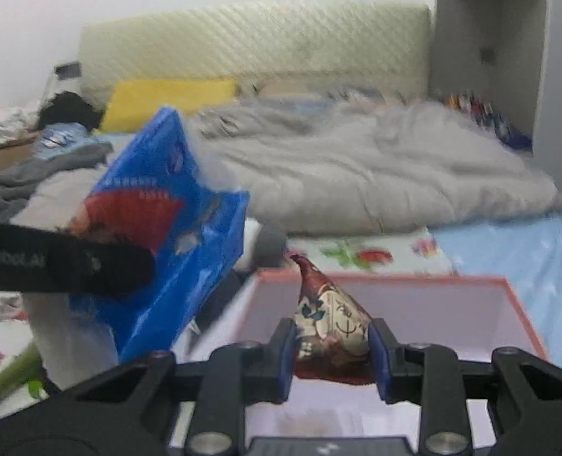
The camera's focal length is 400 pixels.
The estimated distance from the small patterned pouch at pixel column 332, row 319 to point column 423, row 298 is 36.7 centimeters.
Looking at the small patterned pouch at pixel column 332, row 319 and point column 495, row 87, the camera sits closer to the small patterned pouch at pixel column 332, row 319.
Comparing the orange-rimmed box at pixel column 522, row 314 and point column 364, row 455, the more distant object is the orange-rimmed box at pixel column 522, row 314.
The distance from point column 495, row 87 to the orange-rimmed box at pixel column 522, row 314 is 196.4 centimeters.
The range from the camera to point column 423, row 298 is 46.3 centimeters.
